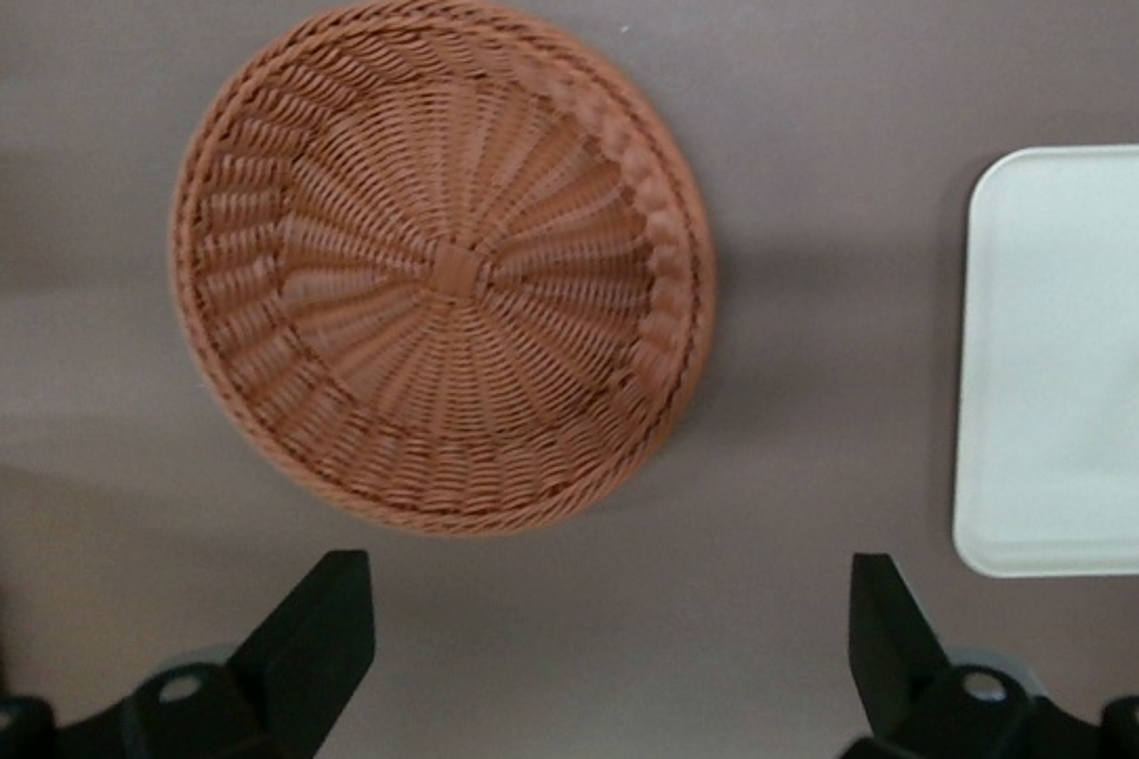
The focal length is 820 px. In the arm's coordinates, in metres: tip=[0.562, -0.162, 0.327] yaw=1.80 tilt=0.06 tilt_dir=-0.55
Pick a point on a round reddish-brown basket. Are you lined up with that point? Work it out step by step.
Round reddish-brown basket: pixel (446, 259)
Going straight down, the gripper lands at: (674, 293)
Gap right in the picture ≈ -0.132 m
Gap up in the picture ≈ 0.014 m
Picture right, in the arm's axes = (cos(yaw), sin(yaw)) = (cos(1.80), sin(1.80)) = (-0.227, 0.974)
Picture up, in the arm's axes = (-sin(yaw), cos(yaw)) = (-0.974, -0.227)
Move = gap right * picture right + gap up * picture up = -0.132 * (-0.227, 0.974) + 0.014 * (-0.974, -0.227) = (0.016, -0.132) m
New position = tip + move = (0.562, -0.162) + (0.016, -0.132) = (0.578, -0.294) m
Distance to move = sqrt(0.016^2 + (-0.132)^2) = 0.133 m
Lined up (within 0.02 m)? 0.133 >= 0.02, so no
